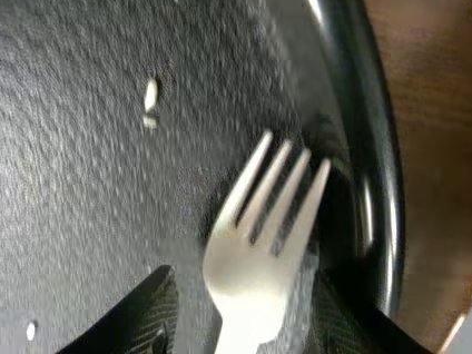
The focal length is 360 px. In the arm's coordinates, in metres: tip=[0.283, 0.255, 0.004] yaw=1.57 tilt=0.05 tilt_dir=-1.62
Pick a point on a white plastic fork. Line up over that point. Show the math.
White plastic fork: pixel (254, 254)
Going straight down, the gripper lands at: (244, 286)
Gap right in the image: about 0.002 m
Gap up in the image: about 0.009 m
Image right, in the arm's axes = (cos(yaw), sin(yaw)) = (cos(1.57), sin(1.57)) = (0.001, 1.000)
Image up, in the arm's axes = (-sin(yaw), cos(yaw)) = (-1.000, 0.001)
Move = gap right * image right + gap up * image up = 0.002 * (0.001, 1.000) + 0.009 * (-1.000, 0.001) = (-0.009, 0.002) m
New position = tip + move = (0.283, 0.255) + (-0.009, 0.002) = (0.274, 0.257) m
Distance to move = sqrt((-0.009)^2 + 0.002^2) = 0.009 m
Lined up to begin with (within 0.02 m)? 0.009 < 0.02, so yes
